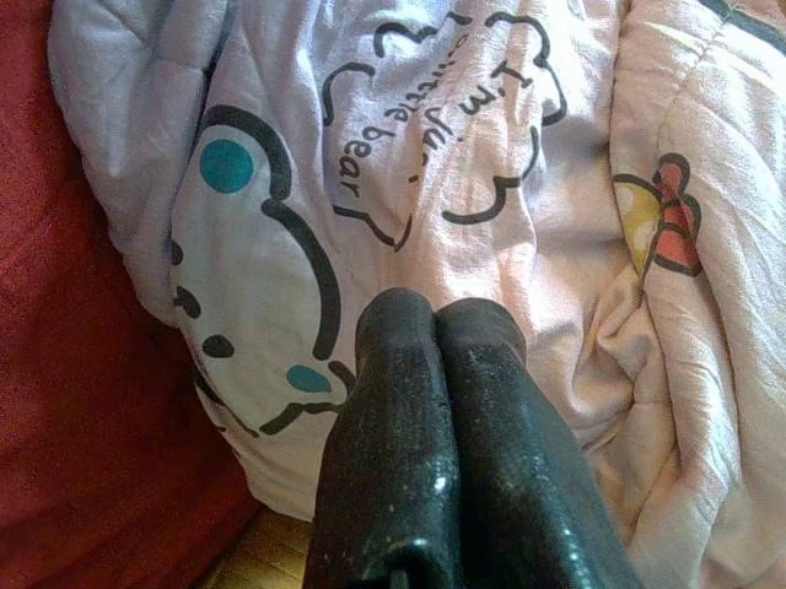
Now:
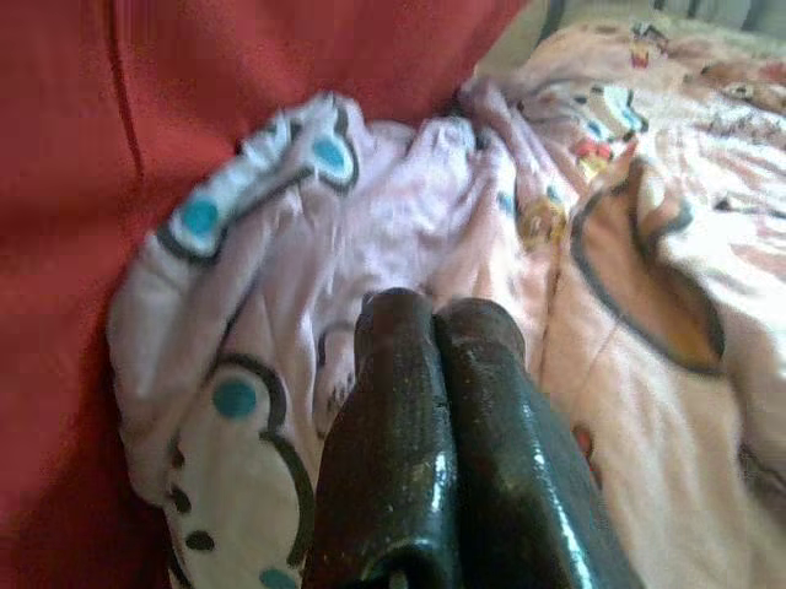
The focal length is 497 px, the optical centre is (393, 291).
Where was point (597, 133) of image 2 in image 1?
out of view
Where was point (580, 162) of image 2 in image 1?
out of view
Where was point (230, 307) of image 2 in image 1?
[203, 50]
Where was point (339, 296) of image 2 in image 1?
[343, 27]
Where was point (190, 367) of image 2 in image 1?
[168, 132]
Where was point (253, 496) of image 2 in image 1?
[266, 285]
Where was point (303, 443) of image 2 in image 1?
[316, 215]
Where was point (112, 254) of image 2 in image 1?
out of view
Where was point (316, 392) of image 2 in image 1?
[325, 152]
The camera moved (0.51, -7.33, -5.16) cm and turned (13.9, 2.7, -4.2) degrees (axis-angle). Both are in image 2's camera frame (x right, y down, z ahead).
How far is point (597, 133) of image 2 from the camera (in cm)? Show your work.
Same point in image 1: out of view, so can't triangulate
Depth by eye ≈ 65.0 cm
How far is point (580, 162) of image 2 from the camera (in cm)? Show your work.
Same point in image 1: out of view, so can't triangulate
Depth by eye ≈ 57.5 cm
